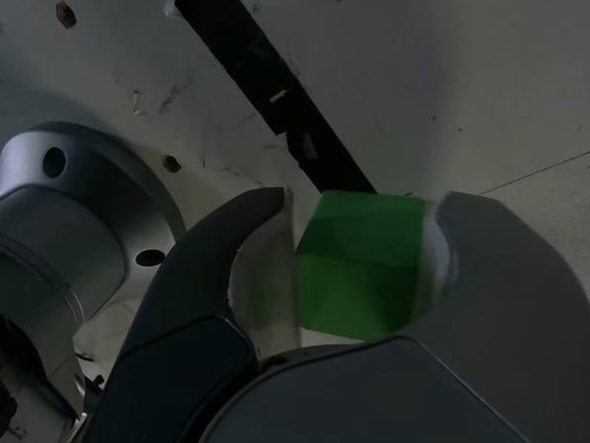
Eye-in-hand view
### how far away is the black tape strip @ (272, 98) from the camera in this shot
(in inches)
Approx. 5.6in.

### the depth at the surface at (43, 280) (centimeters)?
Approx. 15.0cm.

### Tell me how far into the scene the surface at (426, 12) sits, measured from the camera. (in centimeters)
Approx. 11.3cm.

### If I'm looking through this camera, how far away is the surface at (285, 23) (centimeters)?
Approx. 12.6cm.

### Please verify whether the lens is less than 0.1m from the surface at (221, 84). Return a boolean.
False

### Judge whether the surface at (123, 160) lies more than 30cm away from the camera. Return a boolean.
False

